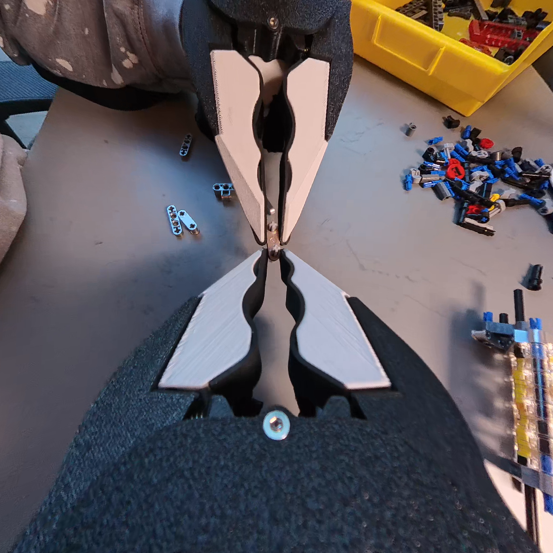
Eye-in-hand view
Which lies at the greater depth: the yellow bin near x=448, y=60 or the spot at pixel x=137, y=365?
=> yellow bin near x=448, y=60
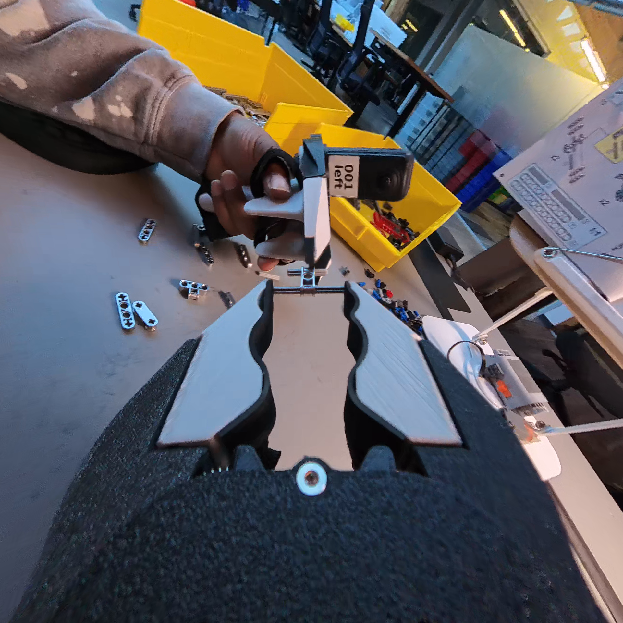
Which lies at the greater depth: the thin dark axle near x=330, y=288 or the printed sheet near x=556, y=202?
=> printed sheet
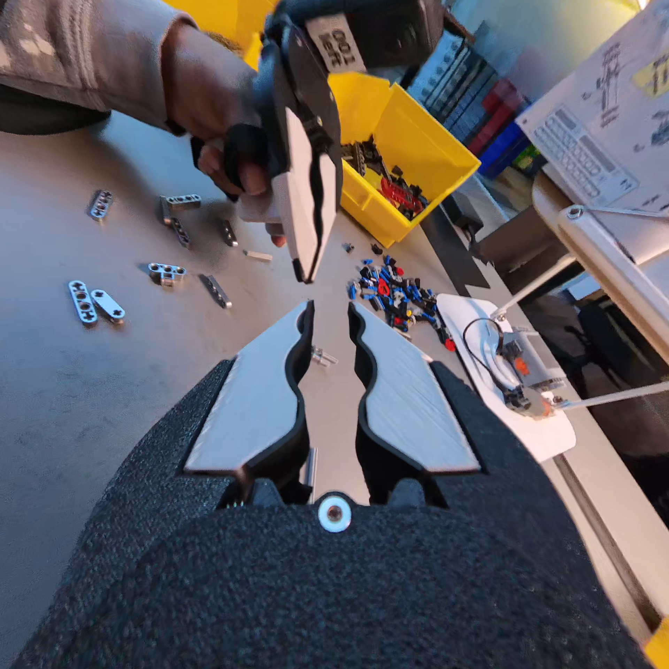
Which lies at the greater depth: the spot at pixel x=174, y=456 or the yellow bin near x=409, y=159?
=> yellow bin near x=409, y=159
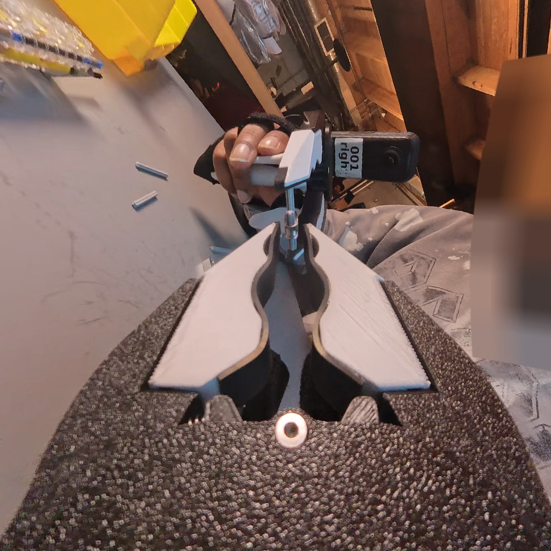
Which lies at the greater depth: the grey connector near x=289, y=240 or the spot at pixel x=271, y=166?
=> spot at pixel x=271, y=166
